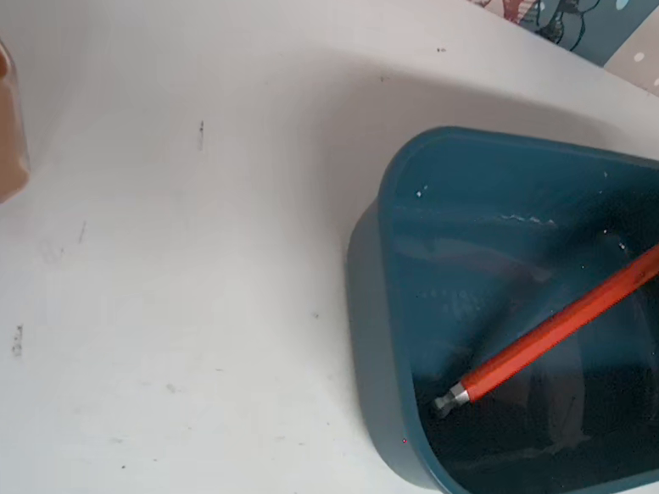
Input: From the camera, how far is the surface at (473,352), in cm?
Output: 31.1
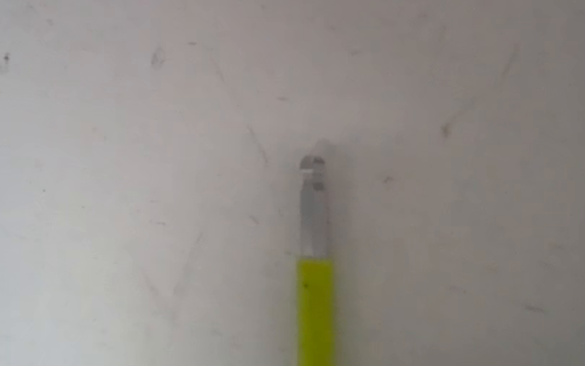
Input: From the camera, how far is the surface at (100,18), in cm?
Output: 9.4
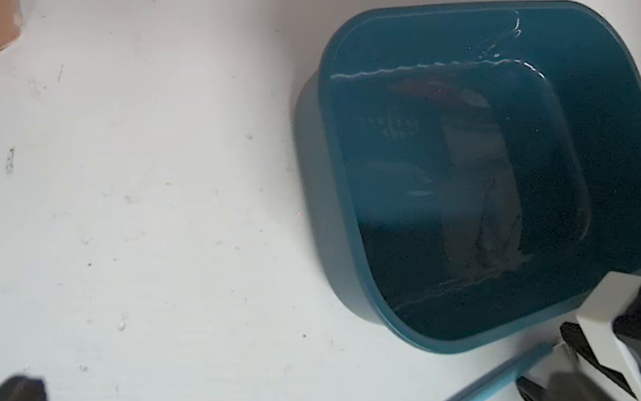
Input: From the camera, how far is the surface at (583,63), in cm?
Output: 38.7
